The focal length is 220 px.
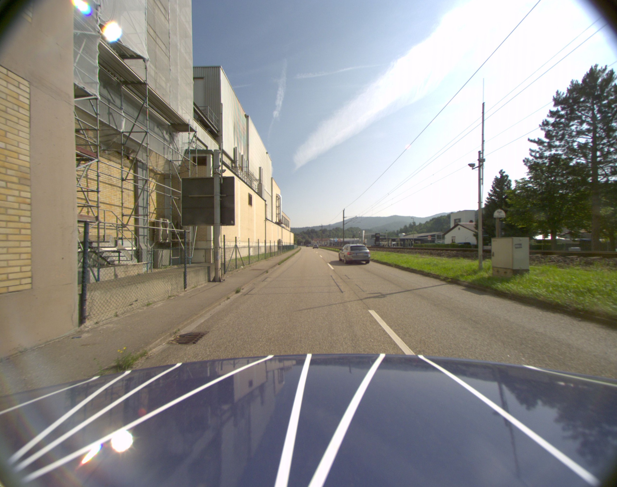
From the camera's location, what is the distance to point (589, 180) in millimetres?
17162

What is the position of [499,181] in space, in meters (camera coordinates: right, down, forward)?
(32.03, -10.92, 36.51)

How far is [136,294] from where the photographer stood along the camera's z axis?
16.3 feet

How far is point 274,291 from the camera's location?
7.86 m

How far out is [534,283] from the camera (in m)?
6.00

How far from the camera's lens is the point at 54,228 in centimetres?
337

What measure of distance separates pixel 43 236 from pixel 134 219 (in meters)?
9.08

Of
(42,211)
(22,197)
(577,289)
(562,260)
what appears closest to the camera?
(22,197)

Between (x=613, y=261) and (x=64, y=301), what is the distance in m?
14.6

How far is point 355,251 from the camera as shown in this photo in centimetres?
1372

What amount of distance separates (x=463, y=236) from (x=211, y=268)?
5097cm

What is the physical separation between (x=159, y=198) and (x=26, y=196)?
1090 centimetres

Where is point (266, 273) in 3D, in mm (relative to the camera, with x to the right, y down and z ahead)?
(-2402, 1529, 12038)

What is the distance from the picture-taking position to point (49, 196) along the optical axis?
10.9 ft

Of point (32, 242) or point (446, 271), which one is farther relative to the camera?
point (446, 271)

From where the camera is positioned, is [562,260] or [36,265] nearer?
[36,265]

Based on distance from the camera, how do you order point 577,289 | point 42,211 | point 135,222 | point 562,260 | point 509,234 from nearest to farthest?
point 42,211 → point 577,289 → point 562,260 → point 135,222 → point 509,234

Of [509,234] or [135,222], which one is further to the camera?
[509,234]

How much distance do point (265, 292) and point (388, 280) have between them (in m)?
5.30

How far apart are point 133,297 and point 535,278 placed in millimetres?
11183

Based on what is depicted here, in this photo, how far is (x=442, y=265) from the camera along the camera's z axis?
1096cm

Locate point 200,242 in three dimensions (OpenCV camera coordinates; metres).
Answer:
(-6.87, -0.20, 13.67)

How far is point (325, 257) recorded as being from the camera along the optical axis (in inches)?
983
